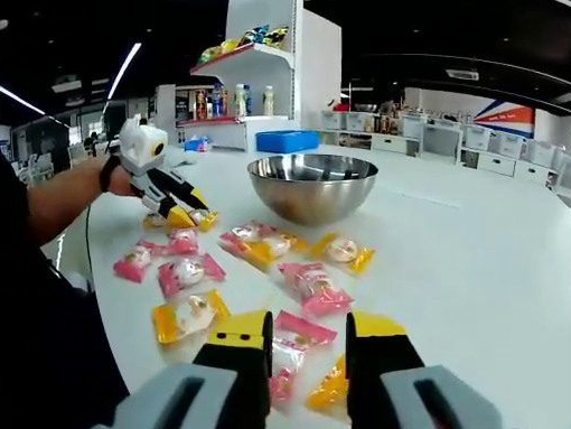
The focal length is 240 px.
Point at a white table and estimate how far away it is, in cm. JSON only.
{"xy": [499, 266], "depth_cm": 23.4}
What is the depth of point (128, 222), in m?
0.351
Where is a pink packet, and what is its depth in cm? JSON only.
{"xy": [292, 350], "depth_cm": 14.1}
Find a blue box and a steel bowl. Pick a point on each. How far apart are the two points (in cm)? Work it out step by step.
Blue box: pixel (287, 142), depth ≈ 100.2 cm
Steel bowl: pixel (312, 187), depth ≈ 27.8 cm
Gap across the image ≈ 25.0 cm
Depth gap = 100.2 - 27.8 = 72.4 cm
Total distance = √(gap across the image² + depth gap²) = √(25.0² + 72.4²) = 76.6 cm
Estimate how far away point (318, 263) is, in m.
0.263
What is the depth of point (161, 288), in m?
0.209
